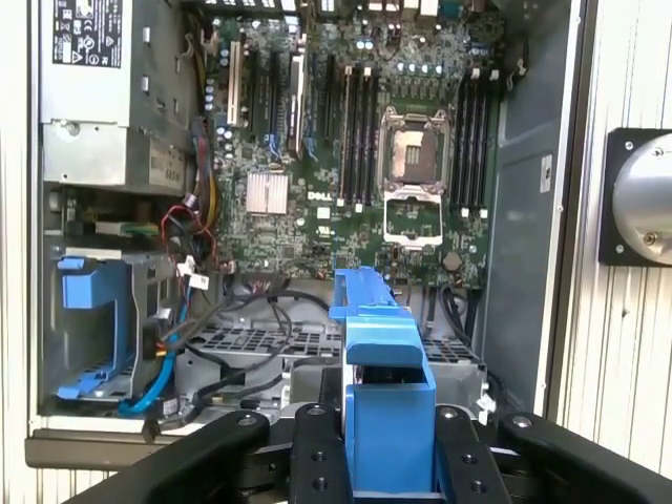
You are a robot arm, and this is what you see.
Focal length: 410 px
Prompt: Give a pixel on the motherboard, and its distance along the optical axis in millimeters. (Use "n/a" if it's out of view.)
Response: column 357, row 159, 450 millimetres

